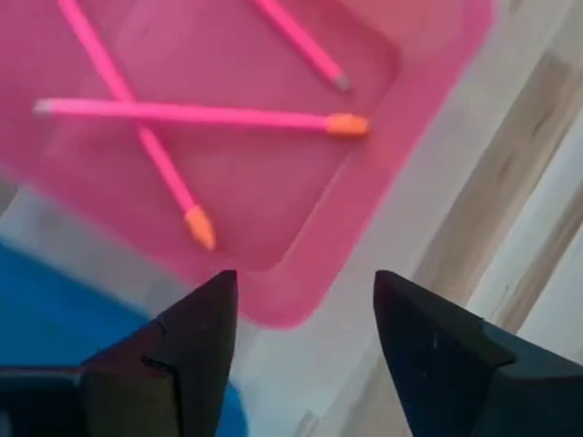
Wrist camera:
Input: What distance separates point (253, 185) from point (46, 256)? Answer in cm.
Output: 12.1 centimetres
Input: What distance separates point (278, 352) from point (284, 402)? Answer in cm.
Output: 3.2 centimetres
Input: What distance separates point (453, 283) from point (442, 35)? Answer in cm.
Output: 15.5 centimetres
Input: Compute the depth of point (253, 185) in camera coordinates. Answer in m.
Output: 0.229 metres
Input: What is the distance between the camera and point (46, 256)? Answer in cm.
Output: 21.1 centimetres
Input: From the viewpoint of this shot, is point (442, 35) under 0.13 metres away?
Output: no
